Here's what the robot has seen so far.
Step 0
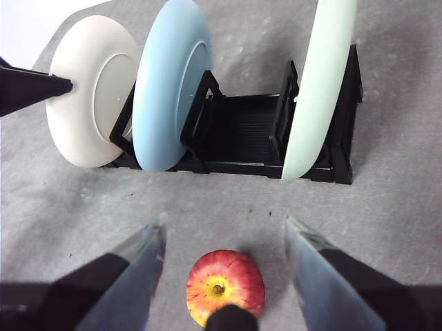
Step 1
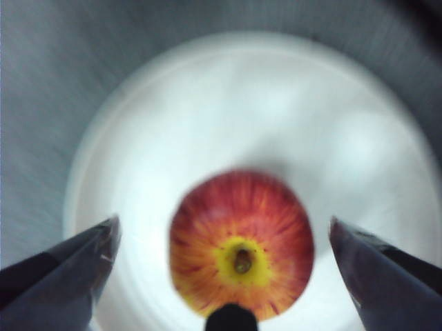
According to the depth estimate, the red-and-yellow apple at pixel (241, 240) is 12.3 cm from the camera.
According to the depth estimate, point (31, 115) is 20.9 cm from the camera.
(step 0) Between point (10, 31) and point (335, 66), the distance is 93.7 cm.
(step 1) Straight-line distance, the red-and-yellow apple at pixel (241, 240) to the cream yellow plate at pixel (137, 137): 10.6 cm.
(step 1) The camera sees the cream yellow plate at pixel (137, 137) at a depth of 19.5 cm.
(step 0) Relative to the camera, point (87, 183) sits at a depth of 51.5 cm.
